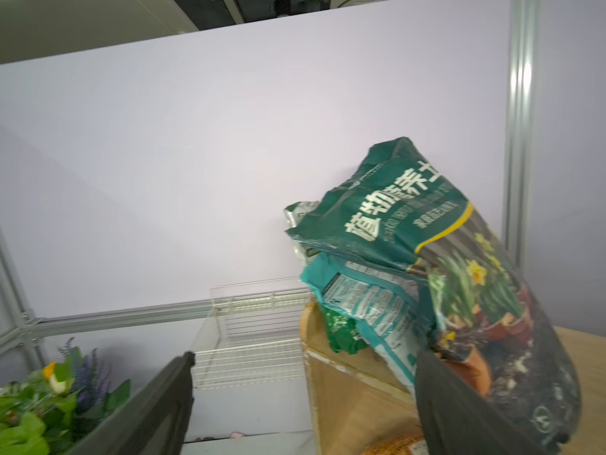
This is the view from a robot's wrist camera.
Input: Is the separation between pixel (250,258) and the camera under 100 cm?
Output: yes
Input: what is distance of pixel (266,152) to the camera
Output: about 54.4 cm
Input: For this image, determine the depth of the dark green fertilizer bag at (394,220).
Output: about 25.0 cm
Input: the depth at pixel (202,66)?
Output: about 50.3 cm
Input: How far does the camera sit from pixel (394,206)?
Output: about 26.2 cm
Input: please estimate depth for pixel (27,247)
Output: about 59.9 cm
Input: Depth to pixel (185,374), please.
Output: about 9.1 cm
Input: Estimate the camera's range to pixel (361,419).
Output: about 49.5 cm
